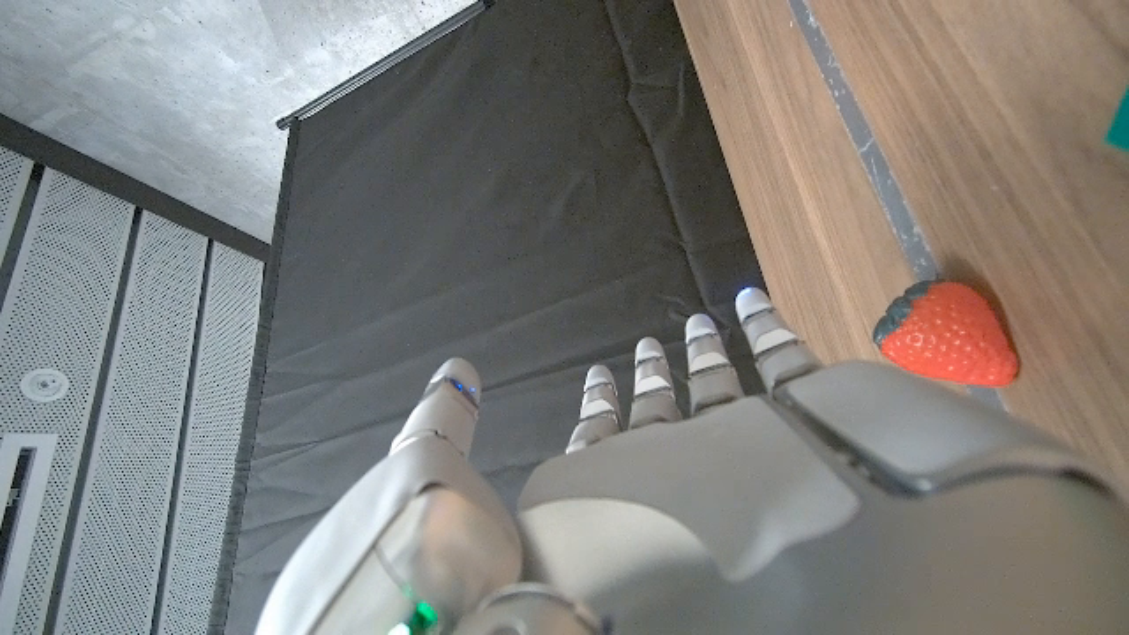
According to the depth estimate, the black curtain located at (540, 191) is 633 millimeters from the camera.
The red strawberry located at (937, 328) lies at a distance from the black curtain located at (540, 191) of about 540 millimeters.
